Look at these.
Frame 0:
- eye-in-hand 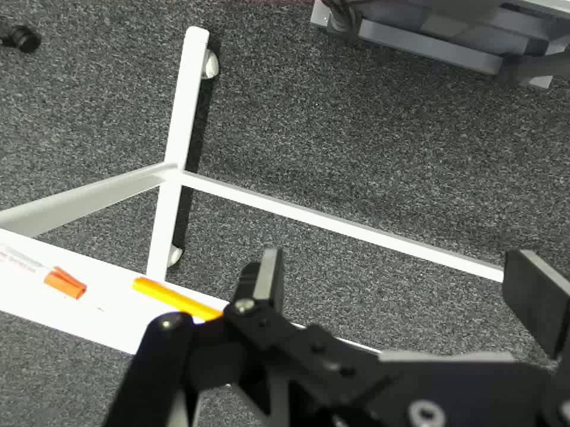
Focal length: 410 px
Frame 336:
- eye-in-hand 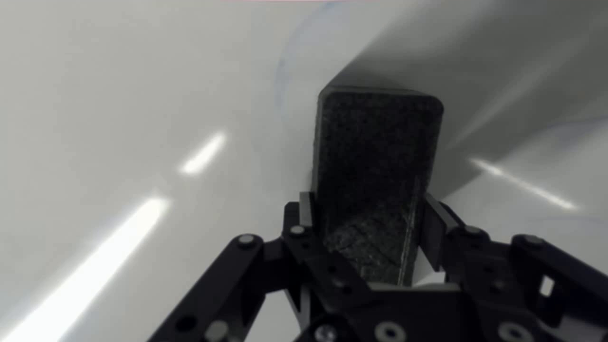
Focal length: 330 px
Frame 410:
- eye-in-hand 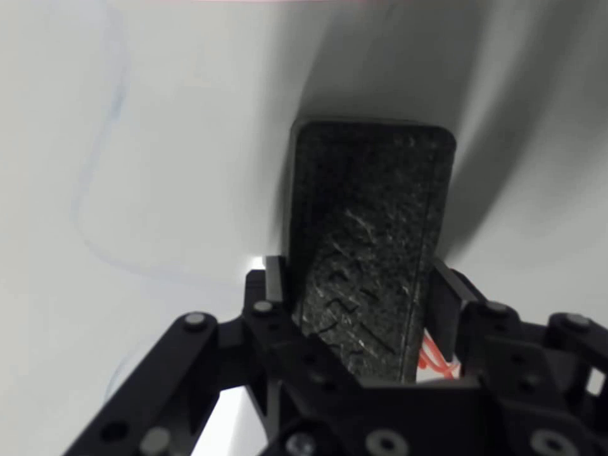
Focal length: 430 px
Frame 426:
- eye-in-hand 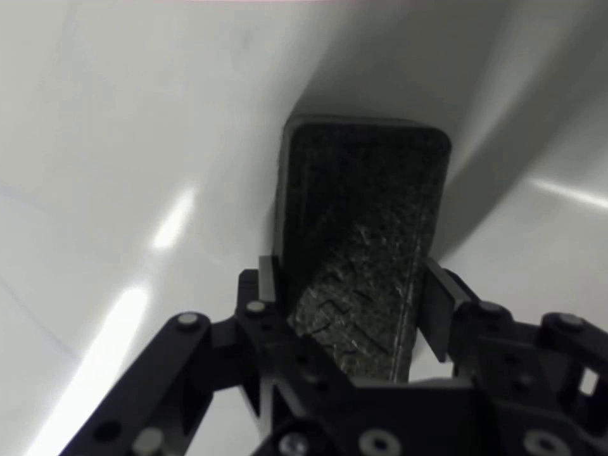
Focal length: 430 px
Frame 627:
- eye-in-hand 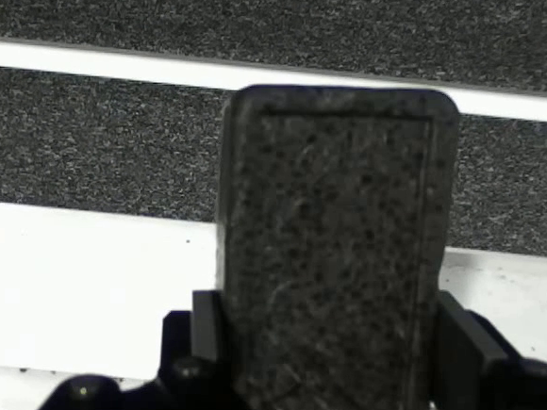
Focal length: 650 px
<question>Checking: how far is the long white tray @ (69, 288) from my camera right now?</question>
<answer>Somewhere near 202 mm.</answer>
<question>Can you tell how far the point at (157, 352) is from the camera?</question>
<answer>Looks like 216 mm.</answer>
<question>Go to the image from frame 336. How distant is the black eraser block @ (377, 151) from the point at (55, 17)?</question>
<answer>About 153 mm apart.</answer>
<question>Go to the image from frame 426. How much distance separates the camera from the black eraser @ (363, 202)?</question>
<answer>Approximately 142 mm.</answer>
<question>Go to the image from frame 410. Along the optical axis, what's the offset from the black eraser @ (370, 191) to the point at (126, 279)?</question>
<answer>Depth difference is 41 mm.</answer>
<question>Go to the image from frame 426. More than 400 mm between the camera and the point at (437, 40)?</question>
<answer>No.</answer>
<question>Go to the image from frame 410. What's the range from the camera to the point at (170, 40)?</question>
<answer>Close to 153 mm.</answer>
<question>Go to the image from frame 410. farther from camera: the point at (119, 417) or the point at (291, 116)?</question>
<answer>The point at (291, 116), by depth.</answer>
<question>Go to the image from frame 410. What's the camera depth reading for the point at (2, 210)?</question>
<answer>The depth is 172 mm.</answer>
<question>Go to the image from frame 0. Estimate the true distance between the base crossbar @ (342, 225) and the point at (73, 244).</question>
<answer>It comes to 944 mm.</answer>
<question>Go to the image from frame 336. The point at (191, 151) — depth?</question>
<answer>It's 163 mm away.</answer>
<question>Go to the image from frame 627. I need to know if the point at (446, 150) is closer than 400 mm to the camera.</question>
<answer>Yes.</answer>
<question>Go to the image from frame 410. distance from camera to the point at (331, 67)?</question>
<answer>Roughly 157 mm.</answer>
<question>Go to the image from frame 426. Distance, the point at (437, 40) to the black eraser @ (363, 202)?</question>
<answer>Roughly 60 mm.</answer>
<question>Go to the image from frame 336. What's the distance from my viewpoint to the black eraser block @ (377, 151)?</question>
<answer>The depth is 139 mm.</answer>
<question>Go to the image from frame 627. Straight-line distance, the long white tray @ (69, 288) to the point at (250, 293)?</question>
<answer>79 mm</answer>
